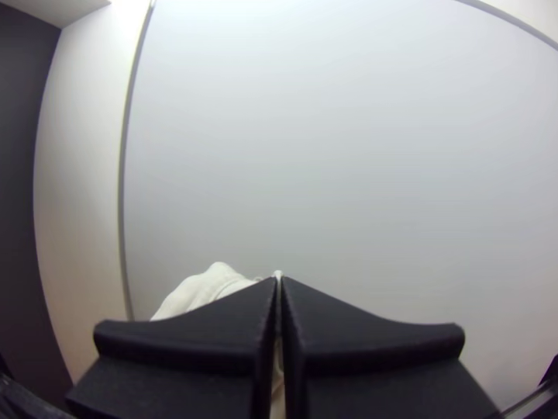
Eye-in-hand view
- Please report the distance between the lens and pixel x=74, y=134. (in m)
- Roughly 0.686m.
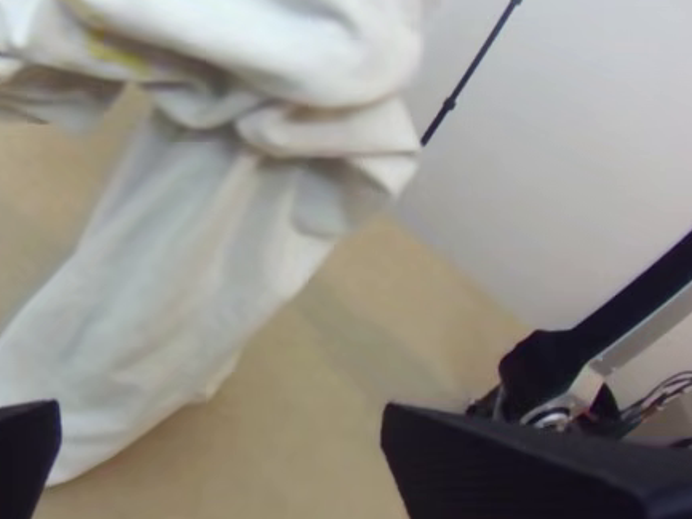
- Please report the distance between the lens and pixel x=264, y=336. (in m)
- Roughly 0.478m.
